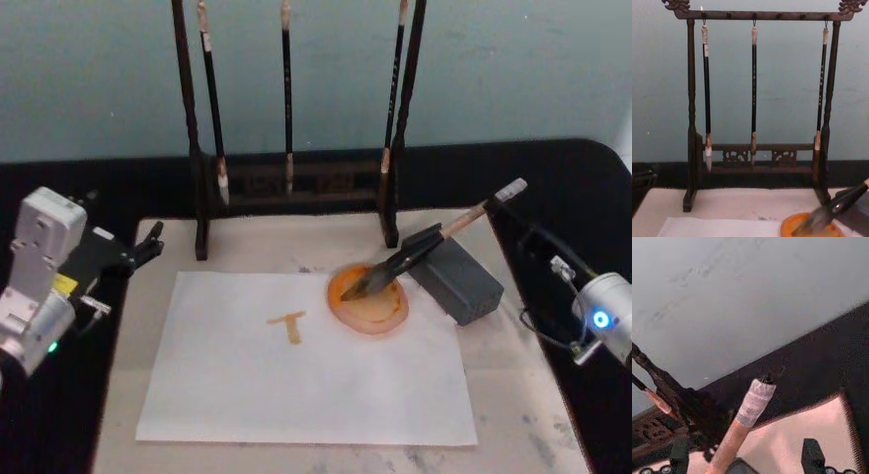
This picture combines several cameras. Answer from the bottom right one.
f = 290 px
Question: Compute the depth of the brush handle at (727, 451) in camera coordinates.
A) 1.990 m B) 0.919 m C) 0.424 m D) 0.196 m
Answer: D)

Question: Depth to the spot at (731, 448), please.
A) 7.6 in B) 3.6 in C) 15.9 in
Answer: A)

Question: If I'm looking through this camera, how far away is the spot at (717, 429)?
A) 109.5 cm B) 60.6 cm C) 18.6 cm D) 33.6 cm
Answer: D)

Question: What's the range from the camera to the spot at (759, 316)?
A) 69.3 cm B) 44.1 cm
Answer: B)

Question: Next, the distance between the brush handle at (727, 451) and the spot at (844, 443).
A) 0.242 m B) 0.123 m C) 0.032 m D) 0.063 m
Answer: B)

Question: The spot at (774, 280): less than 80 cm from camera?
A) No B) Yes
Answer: B)

